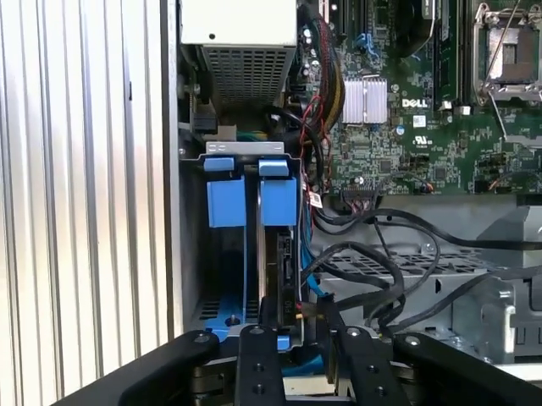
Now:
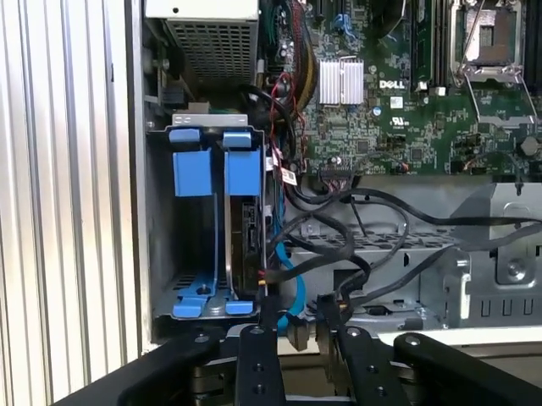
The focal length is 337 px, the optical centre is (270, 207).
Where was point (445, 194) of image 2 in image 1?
[468, 214]
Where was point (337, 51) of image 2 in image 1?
[359, 69]
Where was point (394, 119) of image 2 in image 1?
[417, 138]
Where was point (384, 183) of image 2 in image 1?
[407, 203]
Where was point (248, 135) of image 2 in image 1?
[285, 164]
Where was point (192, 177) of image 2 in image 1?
[227, 207]
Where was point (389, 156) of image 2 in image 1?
[412, 175]
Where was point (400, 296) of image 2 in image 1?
[431, 323]
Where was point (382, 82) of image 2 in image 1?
[405, 101]
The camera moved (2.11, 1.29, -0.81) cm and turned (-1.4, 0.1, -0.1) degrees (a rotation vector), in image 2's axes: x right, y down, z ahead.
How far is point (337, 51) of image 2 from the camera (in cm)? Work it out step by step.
In image 1: (359, 69)
Lens distortion: small
Without the rotation = (359, 69) rotated by (1.4, -0.1, 0.1) degrees = (360, 60)
Parallax in x = 360 − 337 = 23 px
Pixels from centre = 360 − 270 = 90 px
Depth = (focal length × move right − pixels from centre × move ahead) / parallax = (337 × 2.11 − 90 × (-0.81)) / 23 = (711.07 − (-72.9)) / 23 = 783.97 / 23 = 34.1 cm
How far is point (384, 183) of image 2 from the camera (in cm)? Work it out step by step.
In image 1: (407, 203)
Lens distortion: small
Without the rotation = (407, 203) rotated by (1.4, -0.1, 0.1) degrees = (406, 195)
Parallax in x = 406 − 384 = 22 px
Pixels from centre = 406 − 270 = 136 px
Depth = (focal length × move right − pixels from centre × move ahead) / parallax = (337 × 2.11 − 136 × (-0.81)) / 22 = (711.07 − (-110.16)) / 22 = 821.23 / 22 = 37.3 cm
